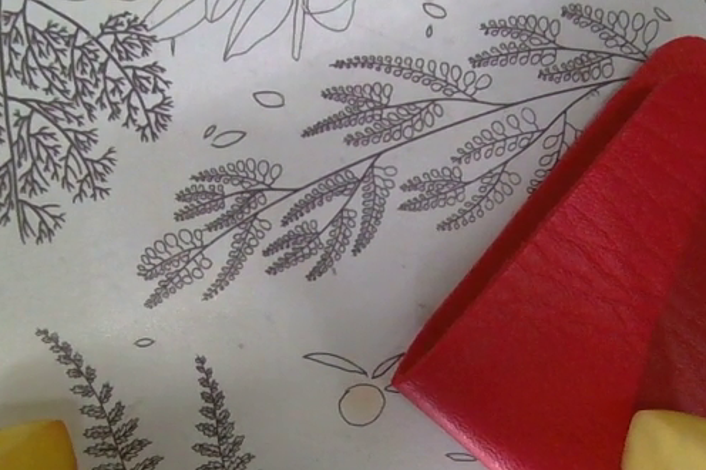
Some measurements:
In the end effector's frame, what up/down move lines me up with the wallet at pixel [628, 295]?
2.4cm up

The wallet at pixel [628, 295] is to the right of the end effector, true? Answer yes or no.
yes

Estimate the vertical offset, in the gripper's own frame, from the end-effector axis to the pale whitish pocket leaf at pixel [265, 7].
6.6cm up

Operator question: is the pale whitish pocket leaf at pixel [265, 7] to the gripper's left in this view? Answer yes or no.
yes

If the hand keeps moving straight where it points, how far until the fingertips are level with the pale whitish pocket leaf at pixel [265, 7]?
approx. 3.9cm

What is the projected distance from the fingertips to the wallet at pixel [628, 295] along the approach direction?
approx. 0.8cm

